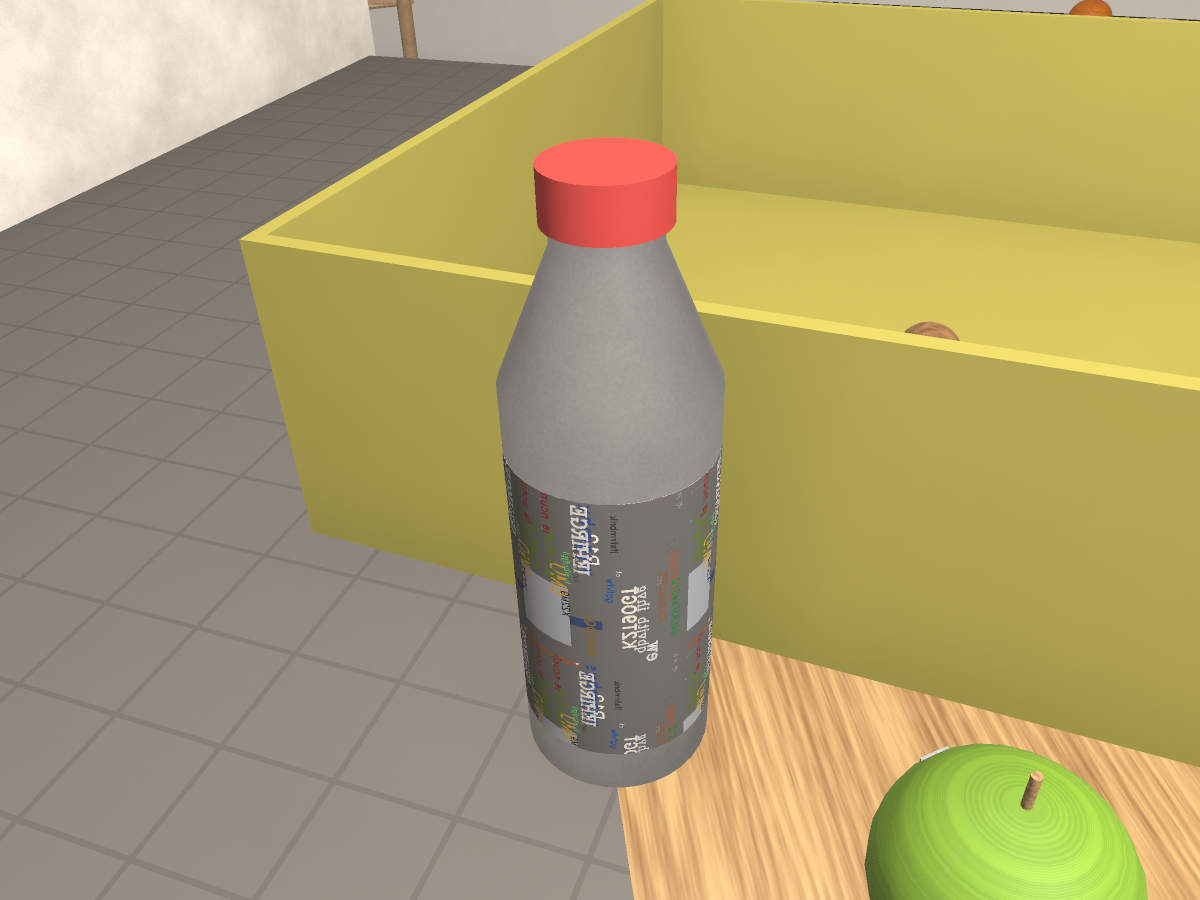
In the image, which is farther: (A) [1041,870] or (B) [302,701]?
(B) [302,701]

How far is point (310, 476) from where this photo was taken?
363 mm

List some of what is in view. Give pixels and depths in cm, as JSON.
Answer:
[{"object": "bottle", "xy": [612, 470], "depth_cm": 21.8}]

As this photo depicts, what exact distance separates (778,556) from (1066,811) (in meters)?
0.109

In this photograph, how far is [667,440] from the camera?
217 mm

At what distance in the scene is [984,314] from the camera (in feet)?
1.657

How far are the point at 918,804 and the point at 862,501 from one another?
0.086 meters

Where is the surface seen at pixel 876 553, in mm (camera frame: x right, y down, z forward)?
(80, 30, 285)

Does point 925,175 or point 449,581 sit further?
point 925,175

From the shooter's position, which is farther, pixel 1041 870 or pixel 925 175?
pixel 925 175

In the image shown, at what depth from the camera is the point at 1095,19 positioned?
52.8cm

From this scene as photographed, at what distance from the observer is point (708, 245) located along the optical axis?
0.585m

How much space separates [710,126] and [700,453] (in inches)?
18.37

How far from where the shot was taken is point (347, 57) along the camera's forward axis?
96.3cm

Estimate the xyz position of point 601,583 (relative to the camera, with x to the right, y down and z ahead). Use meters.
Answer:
(0.000, 0.032, 0.237)

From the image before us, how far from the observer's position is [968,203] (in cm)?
60.5

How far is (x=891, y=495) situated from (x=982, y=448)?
2.9 centimetres

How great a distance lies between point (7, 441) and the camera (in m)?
0.438
